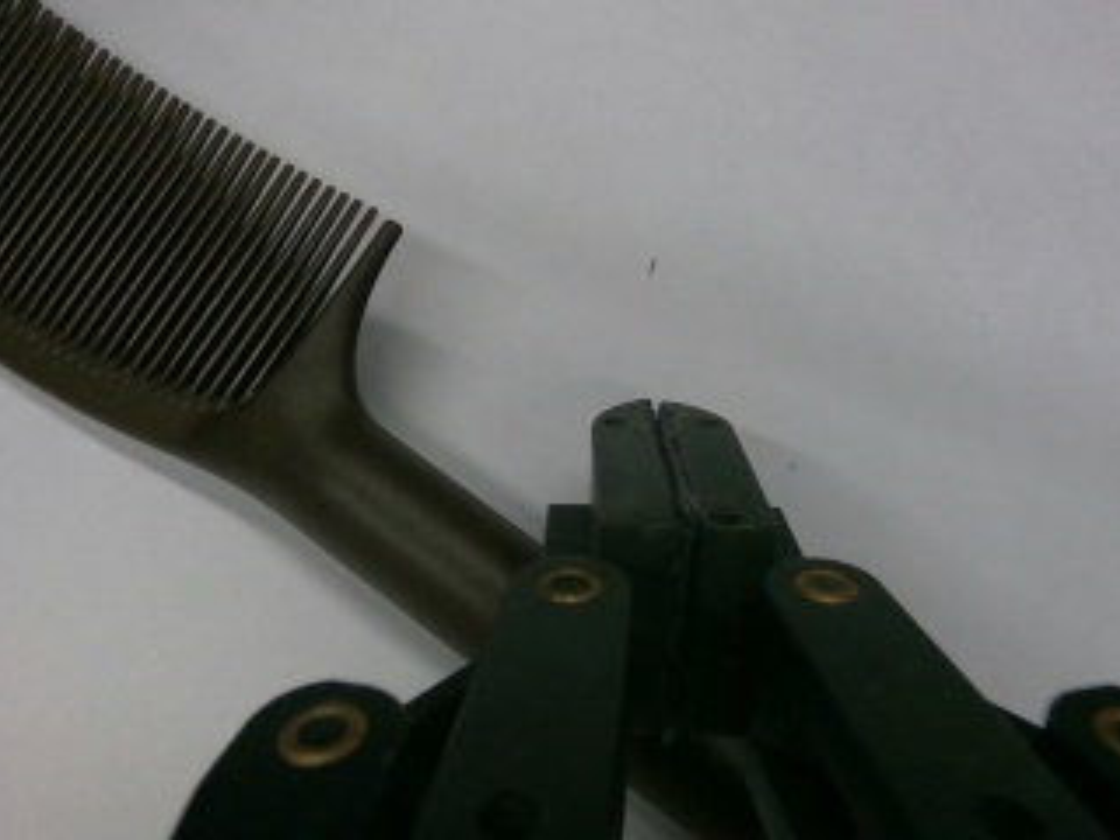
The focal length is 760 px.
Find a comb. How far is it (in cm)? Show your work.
Position in the image: (145, 264)
Edge pixels: (107, 420), (272, 156)
Size in the image = √((272 - 107)² + (420 - 156)²) = 311 px
True size ≈ 4.6 cm
Depth = focal length · true size / size in the image = 760 · 4.6 / 311 = 11.2 cm
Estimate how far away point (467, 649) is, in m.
0.086
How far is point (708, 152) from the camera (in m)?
0.145
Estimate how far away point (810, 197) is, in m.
0.143
